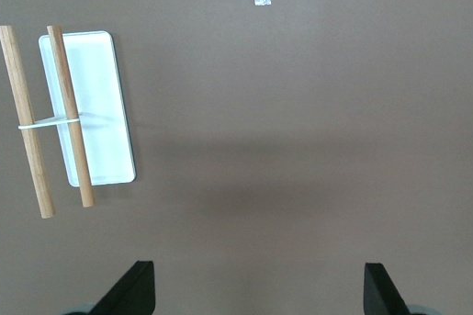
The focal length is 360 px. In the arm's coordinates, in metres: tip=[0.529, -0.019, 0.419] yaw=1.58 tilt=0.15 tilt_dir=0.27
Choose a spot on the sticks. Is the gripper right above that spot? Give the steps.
Sticks: at (29, 132)
Spot straight below the gripper: (266, 113)
Gap right in the image ≈ -0.291 m
Gap up in the image ≈ 0.008 m (measured parallel to the ground, though from here the point appears below the landing spot)
Image right, in the arm's axes = (cos(yaw), sin(yaw)) = (cos(1.58), sin(1.58)) = (-0.009, 1.000)
Image up, in the arm's axes = (-sin(yaw), cos(yaw)) = (-1.000, -0.009)
Move = gap right × image right + gap up × image up = -0.291 × (-0.009, 1.000) + 0.008 × (-1.000, -0.009) = (-0.005, -0.291) m
Target = tip + move = (0.529, -0.019) + (-0.005, -0.291) = (0.524, -0.310) m
Distance to move = √((-0.005)² + (-0.291)²) = 0.291 m
Lined up (within 0.02 m)? 0.291 ≥ 0.02, so no
